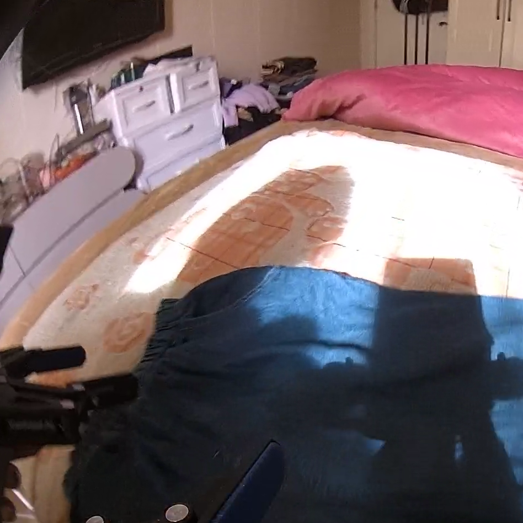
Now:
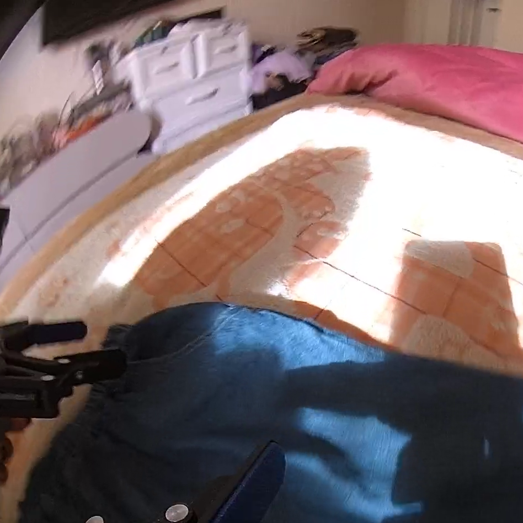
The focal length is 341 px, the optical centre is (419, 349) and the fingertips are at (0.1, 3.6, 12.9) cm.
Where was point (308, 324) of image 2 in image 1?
[334, 274]
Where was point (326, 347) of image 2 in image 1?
[350, 287]
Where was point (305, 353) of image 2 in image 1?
[335, 293]
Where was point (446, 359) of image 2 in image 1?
[435, 291]
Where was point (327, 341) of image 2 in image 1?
[351, 283]
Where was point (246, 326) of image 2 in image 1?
[291, 275]
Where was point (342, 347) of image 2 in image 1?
[361, 287]
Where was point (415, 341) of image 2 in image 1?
[412, 284]
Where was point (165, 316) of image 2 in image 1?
[217, 281]
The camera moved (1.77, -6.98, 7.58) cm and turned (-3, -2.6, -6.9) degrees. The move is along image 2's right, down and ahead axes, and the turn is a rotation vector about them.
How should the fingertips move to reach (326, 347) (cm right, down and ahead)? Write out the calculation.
In image 1: (350, 287)
Lens distortion: small
Corrected for the turn = (350, 287) rotated by (3, 2.6, 6.9) degrees = (374, 262)
Shift in y = 262 - 347 = -85 px
Pixels from centre = 262 - 349 = -87 px
Depth = (focal length * move down - pixels from centre * move ahead) / shift = (341 * (-6.98) - (-87) * 7.58) / (-85) = (-2380.18 - (-659.46)) / (-85) = -1720.72 / (-85) = 20.2 cm
Right of the camera ≈ -5.7 cm
Down from the camera ≈ -0.1 cm
From the fingertips = (right, down, depth) - fingertips = (-5.7, -0.1, 20.2) - (0.1, 3.6, 12.9) = (-5.8, -3.7, 7.3) cm
Would closing now pinch that exact spot? no
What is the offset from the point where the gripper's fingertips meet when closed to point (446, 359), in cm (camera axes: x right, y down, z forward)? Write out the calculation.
In image 1: (435, 291)
Lens distortion: small
Corrected for the turn = (435, 291) rotated by (3, 2.6, 6.9) degrees = (459, 276)
Shift in y = 276 - 359 = -83 px
Pixels from centre = 276 - 349 = -73 px
Depth = (focal length * move down - pixels from centre * move ahead) / shift = (341 * (-6.98) - (-73) * 7.58) / (-83) = (-2380.18 - (-553.34)) / (-83) = -1826.84 / (-83) = 22.0 cm
Right of the camera = (x - centre x) * depth / focal length = (446 - 419) * 22.0 / 341 = 1.7 cm
Down from the camera = (y - centre y) * depth / focal length = (359 - 349) * 22.0 / 341 = 0.6 cm
From the fingertips = (right, down, depth) - fingertips = (1.7, 0.6, 22.0) - (0.1, 3.6, 12.9) = (1.6, -3.0, 9.1) cm
Would closing now pinch that exact spot? no
